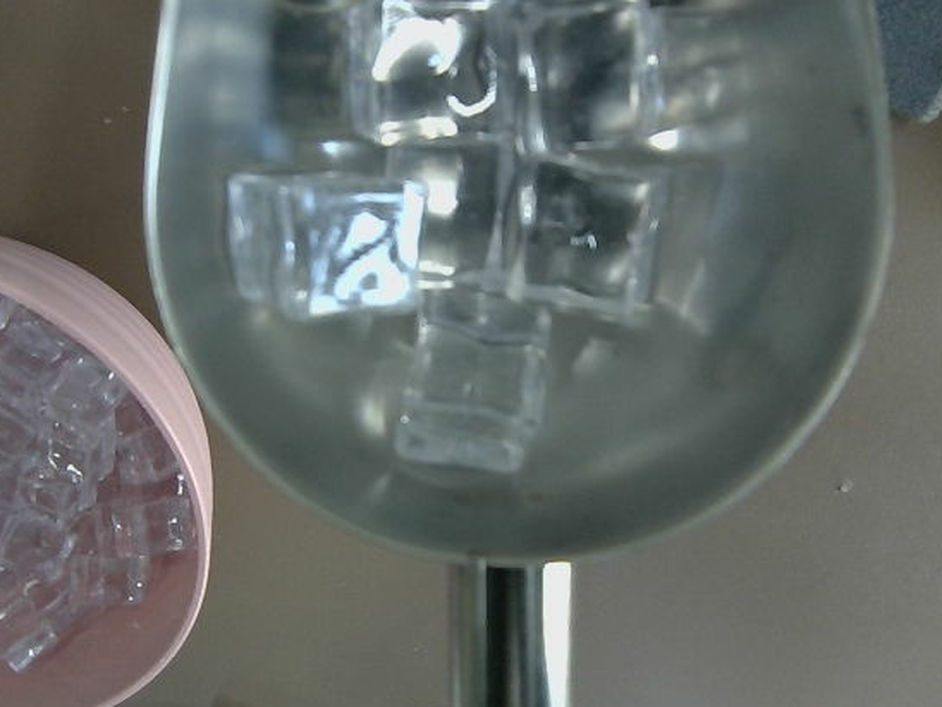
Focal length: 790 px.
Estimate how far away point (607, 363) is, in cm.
11.0
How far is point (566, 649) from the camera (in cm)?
9.7
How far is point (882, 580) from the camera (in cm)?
40.2
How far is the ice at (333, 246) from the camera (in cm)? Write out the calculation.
Physical size ≈ 2.5 cm
Opposite edges: (229, 246), (416, 246)
Size in the image = 416 − 229 = 187 px
Distance from the camera = focal length × physical size ÷ size in the image = 790 × 2.5 ÷ 187 = 10.6 cm
